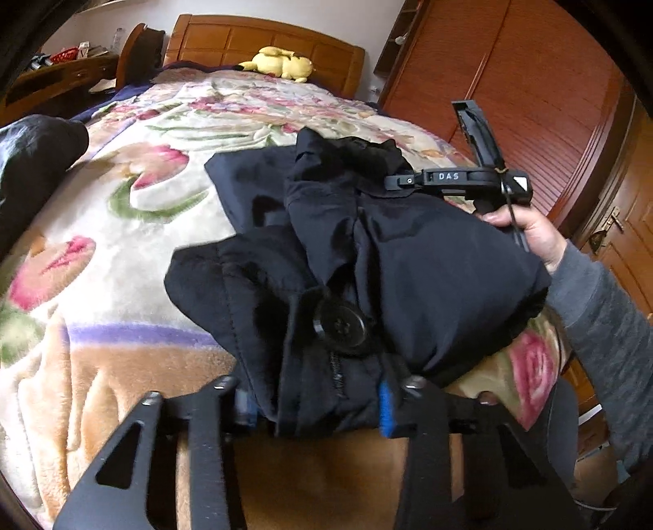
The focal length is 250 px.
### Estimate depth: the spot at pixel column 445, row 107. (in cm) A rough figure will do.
98

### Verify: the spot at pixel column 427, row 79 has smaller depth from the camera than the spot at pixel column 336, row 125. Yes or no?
No

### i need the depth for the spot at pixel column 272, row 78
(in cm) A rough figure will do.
112

